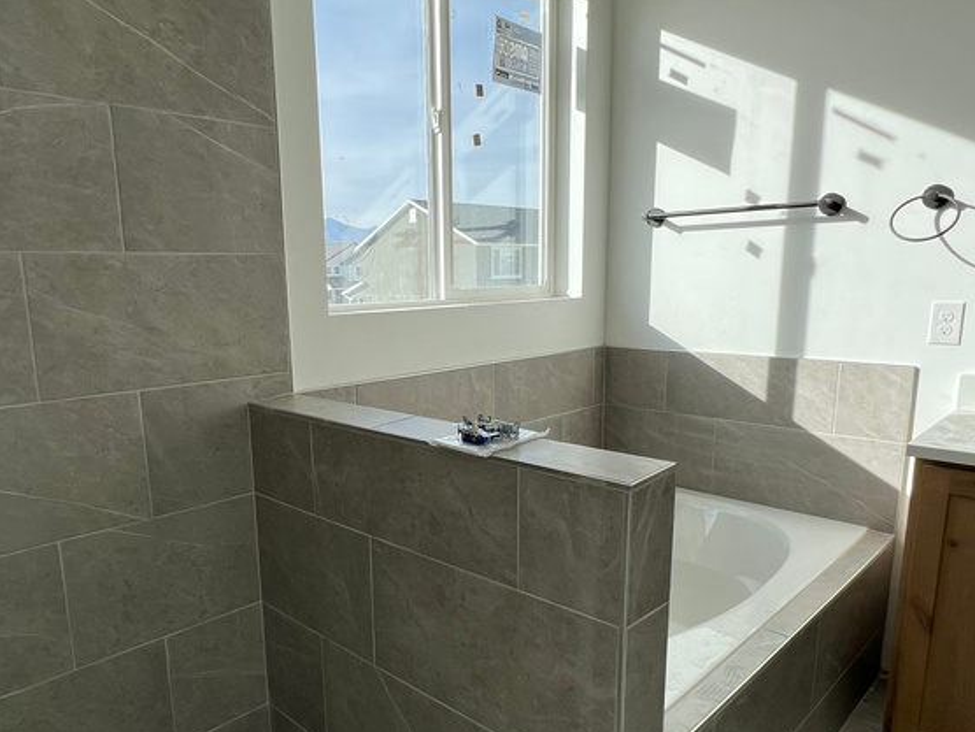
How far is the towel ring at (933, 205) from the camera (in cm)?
211.1
